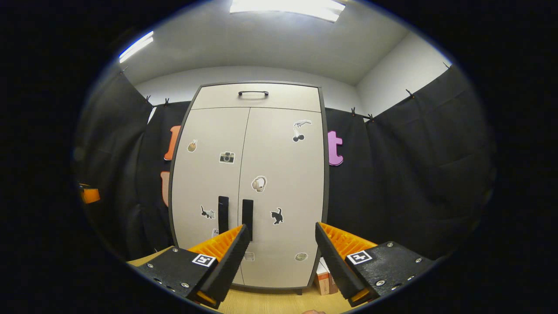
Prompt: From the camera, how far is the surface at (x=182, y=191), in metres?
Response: Around 0.36 metres.

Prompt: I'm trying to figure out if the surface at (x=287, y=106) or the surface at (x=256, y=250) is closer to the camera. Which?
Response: The surface at (x=256, y=250).

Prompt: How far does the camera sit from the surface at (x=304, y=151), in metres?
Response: Around 0.41 metres.

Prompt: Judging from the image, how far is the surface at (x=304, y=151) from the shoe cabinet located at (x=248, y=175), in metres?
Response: Around 0.18 metres.

